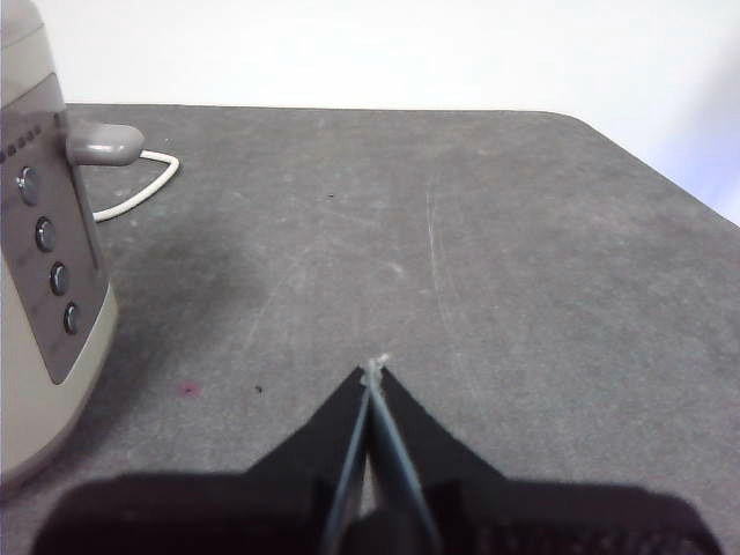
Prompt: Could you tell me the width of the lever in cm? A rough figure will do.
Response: 2 centimetres.

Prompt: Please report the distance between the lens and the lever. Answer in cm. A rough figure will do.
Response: 22 centimetres.

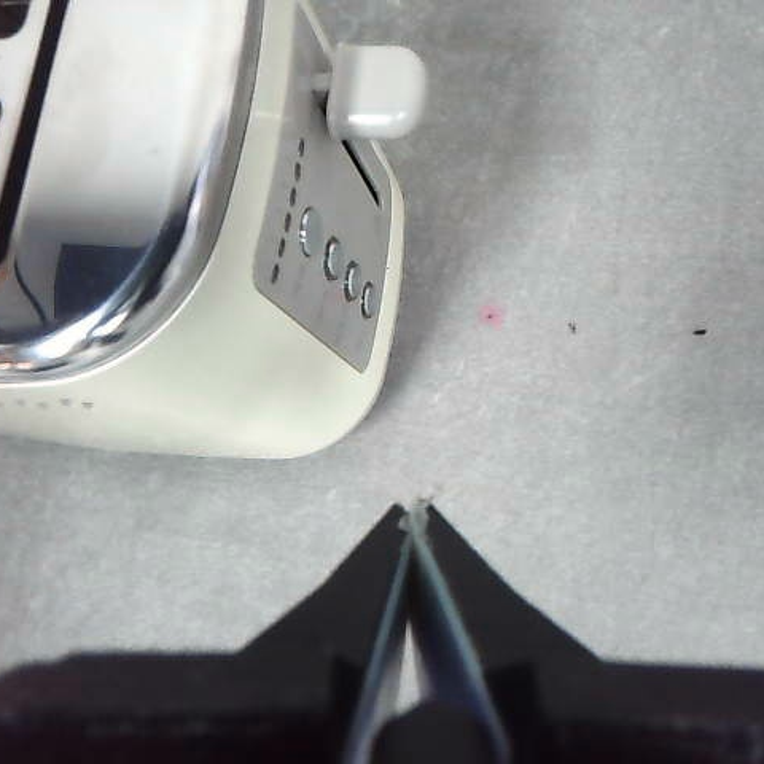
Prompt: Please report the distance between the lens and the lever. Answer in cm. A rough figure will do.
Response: 21 centimetres.

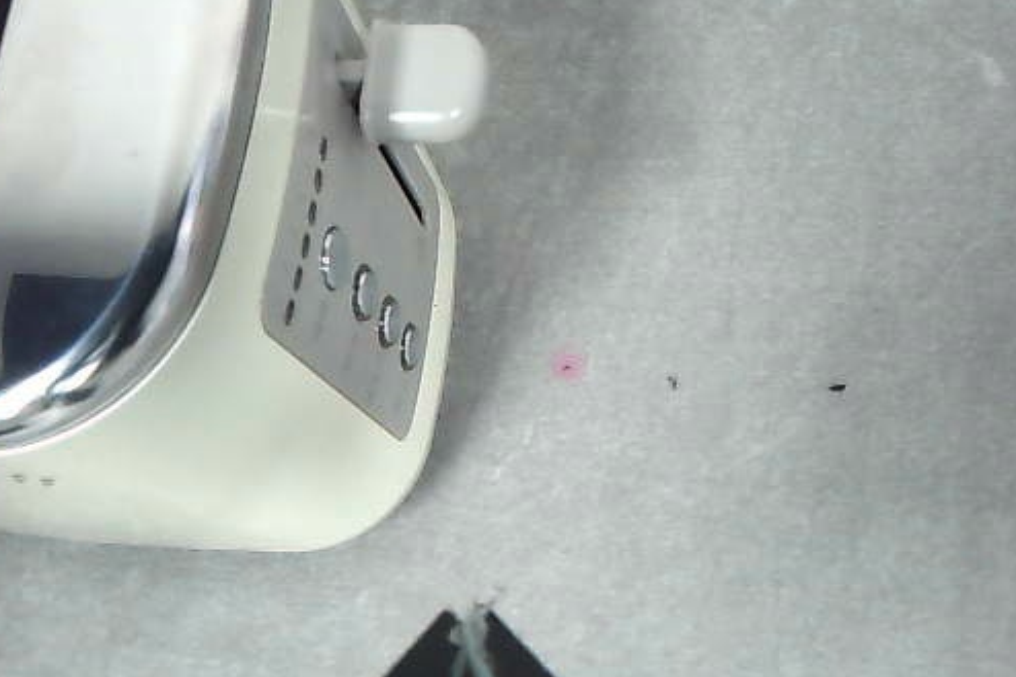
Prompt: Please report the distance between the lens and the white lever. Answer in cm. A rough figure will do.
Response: 21 centimetres.

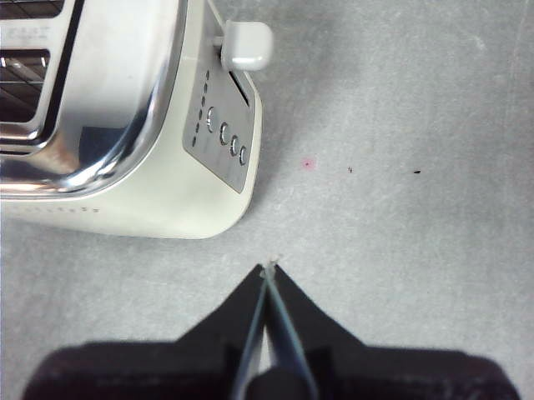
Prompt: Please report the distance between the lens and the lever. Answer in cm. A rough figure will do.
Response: 21 centimetres.

